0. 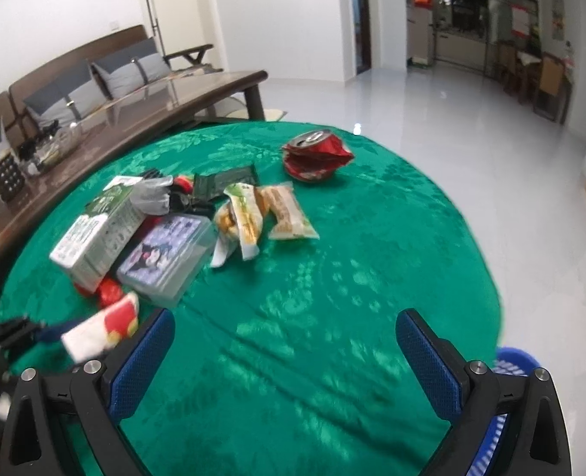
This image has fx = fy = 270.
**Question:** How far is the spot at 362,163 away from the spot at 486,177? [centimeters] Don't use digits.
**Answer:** one hundred twenty centimetres

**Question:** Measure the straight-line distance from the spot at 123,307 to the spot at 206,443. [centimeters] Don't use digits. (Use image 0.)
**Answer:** thirteen centimetres

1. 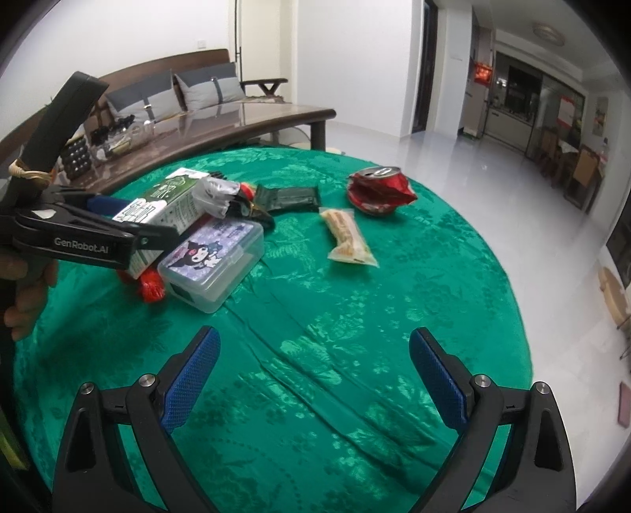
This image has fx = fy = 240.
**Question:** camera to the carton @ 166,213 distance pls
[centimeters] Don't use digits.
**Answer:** eighteen centimetres

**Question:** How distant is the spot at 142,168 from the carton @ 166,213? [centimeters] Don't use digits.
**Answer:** thirty-six centimetres

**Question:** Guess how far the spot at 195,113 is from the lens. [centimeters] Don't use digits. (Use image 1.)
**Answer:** ninety centimetres

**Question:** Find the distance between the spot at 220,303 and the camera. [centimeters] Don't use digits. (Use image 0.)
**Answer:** twenty-one centimetres

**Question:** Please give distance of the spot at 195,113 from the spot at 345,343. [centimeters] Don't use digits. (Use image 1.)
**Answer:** one hundred twenty centimetres

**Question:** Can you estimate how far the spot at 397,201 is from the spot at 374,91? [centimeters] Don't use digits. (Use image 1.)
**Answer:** two hundred forty-four centimetres

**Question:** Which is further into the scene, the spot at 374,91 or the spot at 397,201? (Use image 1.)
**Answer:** the spot at 374,91

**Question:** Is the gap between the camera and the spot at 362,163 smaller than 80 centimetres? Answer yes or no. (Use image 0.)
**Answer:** yes

